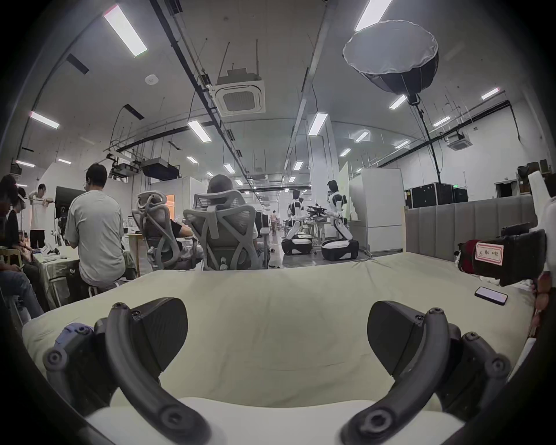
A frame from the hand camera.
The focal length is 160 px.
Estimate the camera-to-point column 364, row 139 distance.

~6.60 metres

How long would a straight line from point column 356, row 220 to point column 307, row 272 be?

~2.90 metres

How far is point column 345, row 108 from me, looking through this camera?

~5.02 metres

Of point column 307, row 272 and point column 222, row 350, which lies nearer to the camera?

Point column 222, row 350

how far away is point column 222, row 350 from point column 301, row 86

~5.89 metres

